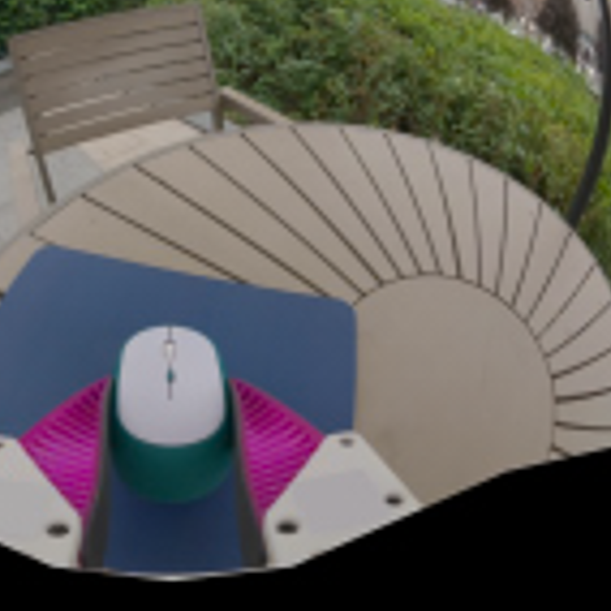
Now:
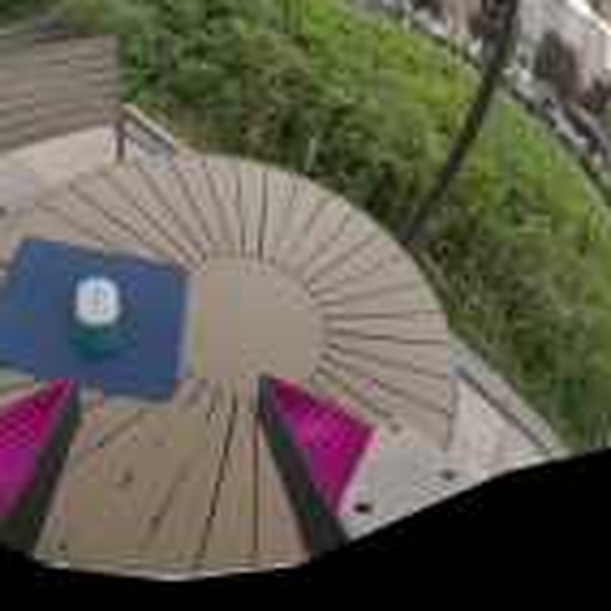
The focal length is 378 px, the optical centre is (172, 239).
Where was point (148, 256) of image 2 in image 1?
[276, 282]
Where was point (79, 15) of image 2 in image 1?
hidden
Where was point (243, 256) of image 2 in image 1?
[438, 277]
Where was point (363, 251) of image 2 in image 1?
[565, 262]
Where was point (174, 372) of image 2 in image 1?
hidden
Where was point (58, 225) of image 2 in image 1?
[107, 227]
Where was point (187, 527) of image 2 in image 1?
out of view
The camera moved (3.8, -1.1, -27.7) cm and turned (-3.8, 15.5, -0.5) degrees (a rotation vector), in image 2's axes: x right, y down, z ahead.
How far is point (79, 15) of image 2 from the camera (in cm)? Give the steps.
In image 1: hidden, so can't triangulate
Depth ~ 238.2 cm
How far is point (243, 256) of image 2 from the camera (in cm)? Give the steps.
In image 1: (438, 277)
Lens distortion: too large to triangulate
Depth ~ 59.4 cm
